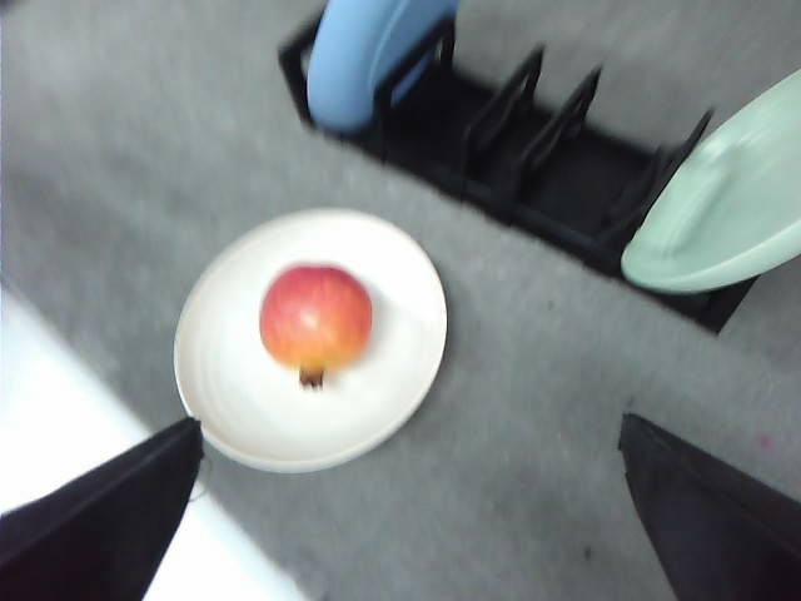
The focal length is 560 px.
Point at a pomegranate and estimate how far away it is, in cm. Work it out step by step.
Location: (316, 318)
Edges: (276, 279), (355, 358)
Span in the image = sqrt((355 - 276)^2 + (358 - 279)^2) = 112 px
Physical span ≈ 7.4 cm
Depth = focal length * physical span / span in the image = 560 * 7.4 / 112 = 37.0 cm
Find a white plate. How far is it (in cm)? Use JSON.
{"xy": [273, 425], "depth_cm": 39.6}
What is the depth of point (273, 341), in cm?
37.4
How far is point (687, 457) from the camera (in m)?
0.10
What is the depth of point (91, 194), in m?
0.54
